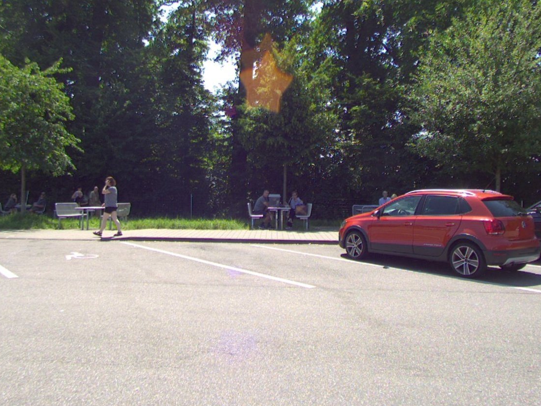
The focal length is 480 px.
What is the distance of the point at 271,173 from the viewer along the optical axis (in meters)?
25.9

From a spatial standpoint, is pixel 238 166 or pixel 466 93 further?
pixel 238 166

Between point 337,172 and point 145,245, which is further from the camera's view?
point 337,172

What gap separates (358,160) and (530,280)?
1883 centimetres

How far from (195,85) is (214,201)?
6.32 metres

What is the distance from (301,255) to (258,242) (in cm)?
237

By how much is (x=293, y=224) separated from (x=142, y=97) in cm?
1499

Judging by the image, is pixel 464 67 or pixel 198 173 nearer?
pixel 464 67

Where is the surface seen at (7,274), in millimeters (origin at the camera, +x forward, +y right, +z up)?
(7700, -4333, -1145)

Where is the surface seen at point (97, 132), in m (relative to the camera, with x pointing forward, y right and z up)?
(24.73, -9.10, 3.55)

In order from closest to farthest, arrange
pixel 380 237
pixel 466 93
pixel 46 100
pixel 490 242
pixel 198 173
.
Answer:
pixel 490 242 → pixel 380 237 → pixel 466 93 → pixel 46 100 → pixel 198 173

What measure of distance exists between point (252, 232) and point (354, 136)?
49.6ft

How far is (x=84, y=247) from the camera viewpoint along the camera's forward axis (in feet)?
37.0

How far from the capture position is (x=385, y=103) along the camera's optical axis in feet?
94.0

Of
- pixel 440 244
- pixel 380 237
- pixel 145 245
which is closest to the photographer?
pixel 440 244

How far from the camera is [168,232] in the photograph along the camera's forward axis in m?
13.9

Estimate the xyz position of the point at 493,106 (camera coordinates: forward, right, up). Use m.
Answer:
(16.69, 7.36, 3.09)

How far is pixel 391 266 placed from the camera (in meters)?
9.60

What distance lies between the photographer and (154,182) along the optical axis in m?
28.2

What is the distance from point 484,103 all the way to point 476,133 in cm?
183

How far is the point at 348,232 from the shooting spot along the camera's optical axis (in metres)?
10.9

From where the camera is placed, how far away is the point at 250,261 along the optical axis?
9759mm

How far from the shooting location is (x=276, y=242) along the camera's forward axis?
13.0 m
